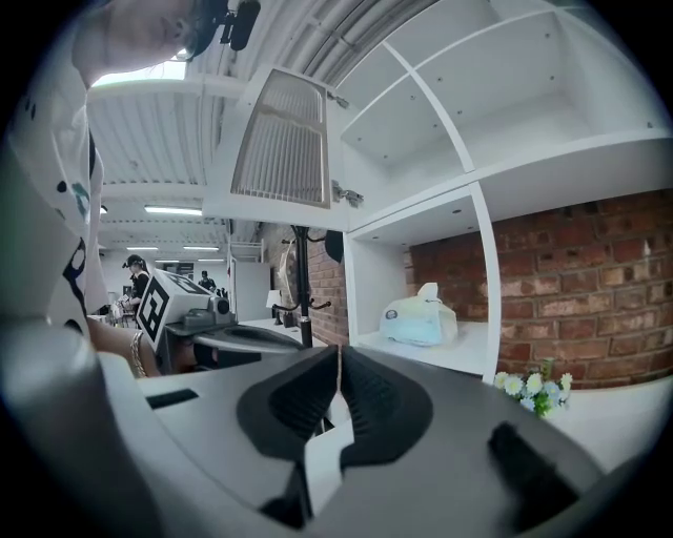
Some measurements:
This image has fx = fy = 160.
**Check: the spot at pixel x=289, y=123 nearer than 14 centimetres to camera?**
no

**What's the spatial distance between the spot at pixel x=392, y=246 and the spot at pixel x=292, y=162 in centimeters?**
35.7

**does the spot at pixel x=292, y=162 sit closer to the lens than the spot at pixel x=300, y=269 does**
yes

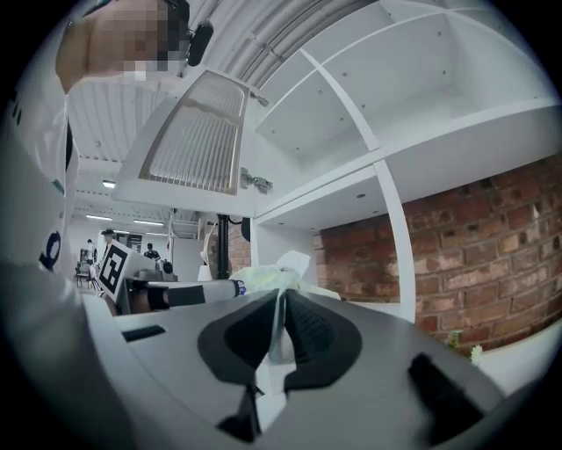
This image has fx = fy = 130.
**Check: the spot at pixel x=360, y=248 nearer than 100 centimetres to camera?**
yes

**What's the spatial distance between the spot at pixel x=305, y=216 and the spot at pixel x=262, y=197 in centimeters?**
13.7

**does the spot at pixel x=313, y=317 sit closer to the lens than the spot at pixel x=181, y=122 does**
yes

